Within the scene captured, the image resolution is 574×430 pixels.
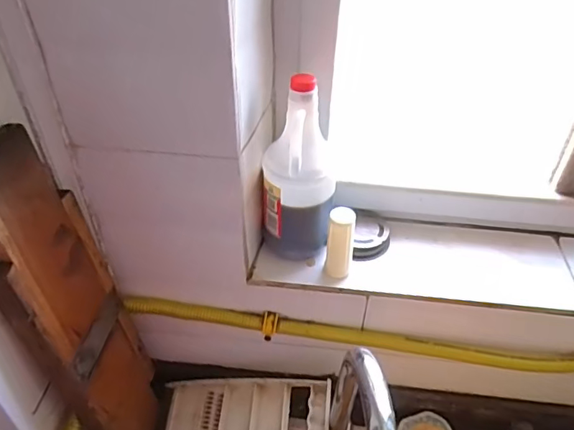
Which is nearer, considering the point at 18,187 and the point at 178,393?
the point at 18,187

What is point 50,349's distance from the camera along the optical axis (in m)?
0.454

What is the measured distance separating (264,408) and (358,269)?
8.56 inches

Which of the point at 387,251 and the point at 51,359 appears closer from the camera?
the point at 51,359

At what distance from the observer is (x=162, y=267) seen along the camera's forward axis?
2.066 feet

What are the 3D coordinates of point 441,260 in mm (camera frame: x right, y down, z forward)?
(202, 59, 624)

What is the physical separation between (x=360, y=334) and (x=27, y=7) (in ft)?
1.611

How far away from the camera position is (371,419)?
0.367 meters

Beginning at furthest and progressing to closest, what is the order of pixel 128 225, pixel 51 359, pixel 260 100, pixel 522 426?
pixel 522 426, pixel 128 225, pixel 260 100, pixel 51 359

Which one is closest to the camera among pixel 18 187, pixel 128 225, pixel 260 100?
pixel 18 187

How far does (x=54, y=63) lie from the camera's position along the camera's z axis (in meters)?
0.445

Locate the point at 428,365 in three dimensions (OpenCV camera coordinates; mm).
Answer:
(206, 220, 700)

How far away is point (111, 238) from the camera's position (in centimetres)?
57.5

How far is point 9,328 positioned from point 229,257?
0.939 feet

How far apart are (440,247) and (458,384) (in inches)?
8.27

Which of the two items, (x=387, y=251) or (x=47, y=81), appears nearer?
(x=47, y=81)

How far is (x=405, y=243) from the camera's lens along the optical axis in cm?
63.6

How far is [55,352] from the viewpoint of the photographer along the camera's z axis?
45.6 cm

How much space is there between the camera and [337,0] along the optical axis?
1.628 feet

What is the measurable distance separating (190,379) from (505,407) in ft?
1.494

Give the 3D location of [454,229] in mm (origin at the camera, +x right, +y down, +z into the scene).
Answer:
(231, 20, 660)

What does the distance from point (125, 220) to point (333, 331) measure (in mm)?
290

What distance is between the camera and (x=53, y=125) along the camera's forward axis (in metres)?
0.466
